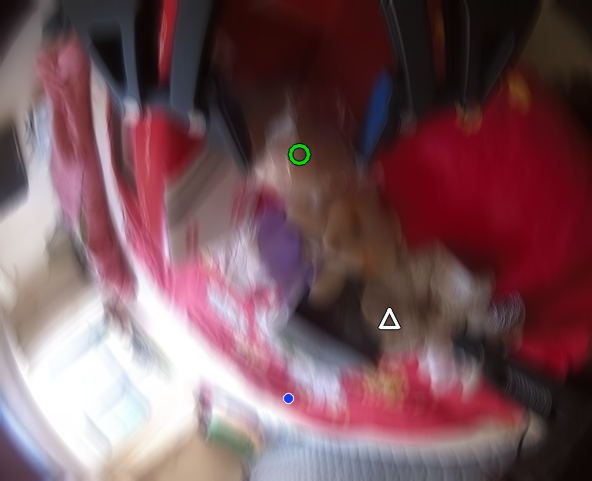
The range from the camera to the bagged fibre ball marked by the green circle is 10 cm.
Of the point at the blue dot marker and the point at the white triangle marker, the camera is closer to the point at the white triangle marker.
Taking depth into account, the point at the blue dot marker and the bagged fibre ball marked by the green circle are 57 cm apart.
